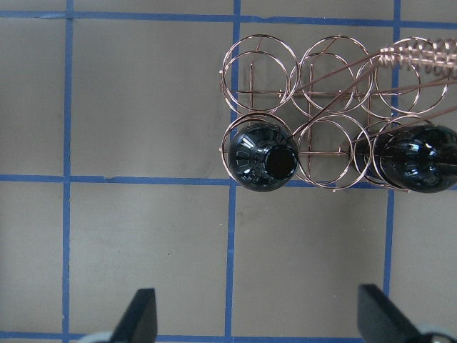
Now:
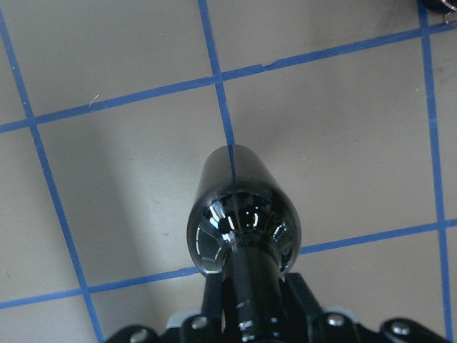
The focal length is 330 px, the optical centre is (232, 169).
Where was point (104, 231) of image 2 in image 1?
out of view
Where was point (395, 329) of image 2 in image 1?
on the gripper
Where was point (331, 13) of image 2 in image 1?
[165, 152]
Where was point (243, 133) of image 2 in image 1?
[78, 227]
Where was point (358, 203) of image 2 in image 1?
[161, 306]
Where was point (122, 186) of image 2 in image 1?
out of view
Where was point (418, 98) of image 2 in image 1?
[221, 231]
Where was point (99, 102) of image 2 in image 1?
out of view
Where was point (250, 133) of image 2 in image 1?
[84, 228]
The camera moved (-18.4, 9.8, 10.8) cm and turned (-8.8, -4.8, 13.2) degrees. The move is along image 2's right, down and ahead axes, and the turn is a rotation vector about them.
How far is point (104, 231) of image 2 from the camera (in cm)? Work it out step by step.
Match in image 1: out of view, so can't triangulate
Depth ≈ 44.0 cm
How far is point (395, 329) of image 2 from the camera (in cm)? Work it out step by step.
Match in image 1: it moves with the camera, so can't triangulate
Depth ≈ 10.4 cm
